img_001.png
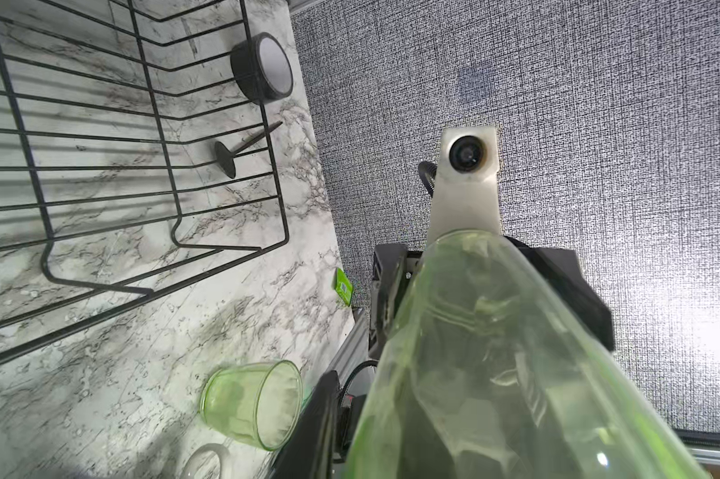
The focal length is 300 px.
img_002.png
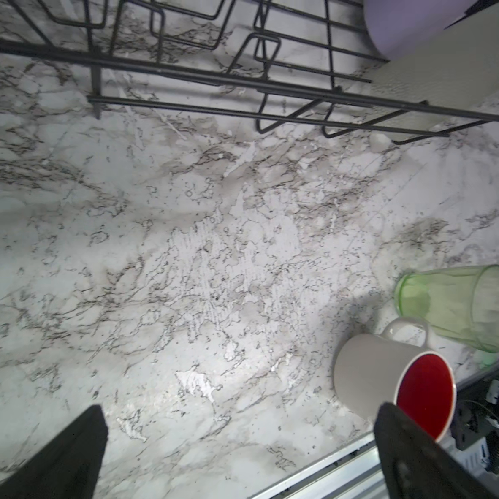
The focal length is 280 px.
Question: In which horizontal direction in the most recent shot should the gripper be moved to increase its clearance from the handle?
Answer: Left

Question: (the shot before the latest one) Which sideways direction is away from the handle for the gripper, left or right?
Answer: Right

